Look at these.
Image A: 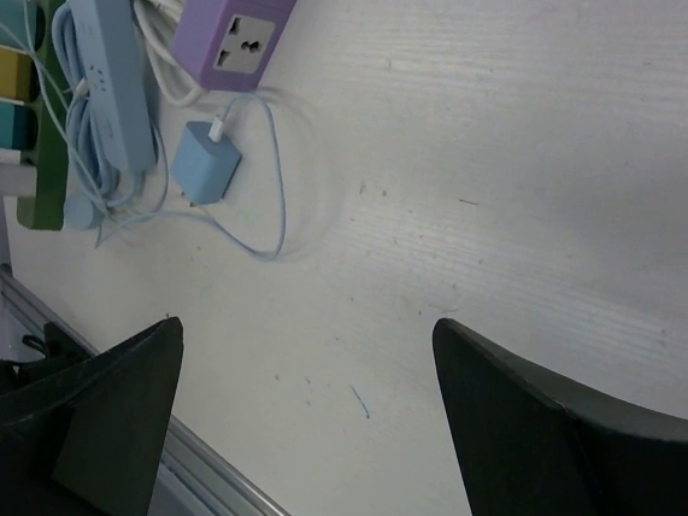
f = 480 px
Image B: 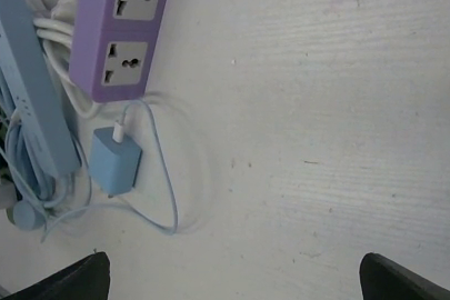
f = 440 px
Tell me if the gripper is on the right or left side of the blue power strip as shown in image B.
right

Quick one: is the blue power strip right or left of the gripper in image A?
left

